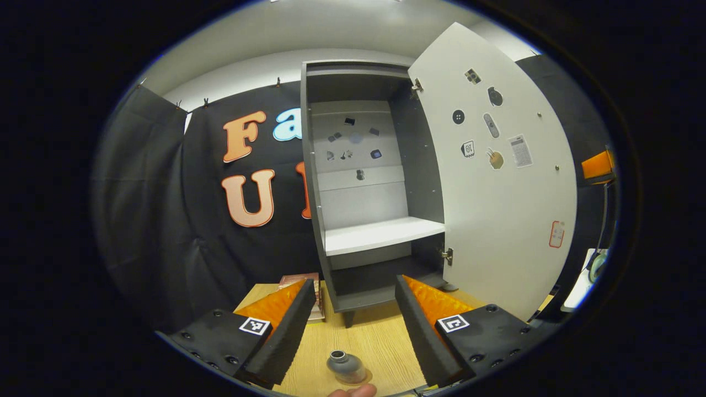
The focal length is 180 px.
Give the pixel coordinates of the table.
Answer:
[380,342]

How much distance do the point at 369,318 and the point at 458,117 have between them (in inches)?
29.14

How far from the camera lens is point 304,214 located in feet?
2.818

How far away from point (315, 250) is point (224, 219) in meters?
0.556

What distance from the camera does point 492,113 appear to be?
0.228 meters

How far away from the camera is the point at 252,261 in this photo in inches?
32.27

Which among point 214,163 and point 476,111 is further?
point 214,163

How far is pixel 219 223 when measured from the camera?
2.575 ft

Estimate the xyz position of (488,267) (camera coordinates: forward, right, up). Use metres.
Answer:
(0.296, 0.302, -0.171)

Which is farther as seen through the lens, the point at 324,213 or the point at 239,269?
the point at 239,269

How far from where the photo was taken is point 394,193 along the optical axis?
74.7 cm

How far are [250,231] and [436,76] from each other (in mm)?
1084

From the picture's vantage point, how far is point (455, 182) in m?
0.403

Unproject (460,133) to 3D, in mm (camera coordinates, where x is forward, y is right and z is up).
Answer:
(343, 250, 185)

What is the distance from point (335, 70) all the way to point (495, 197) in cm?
58.3

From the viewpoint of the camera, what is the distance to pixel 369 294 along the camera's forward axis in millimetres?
472

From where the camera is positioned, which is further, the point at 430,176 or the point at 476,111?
the point at 430,176

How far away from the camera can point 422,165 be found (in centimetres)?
58.0
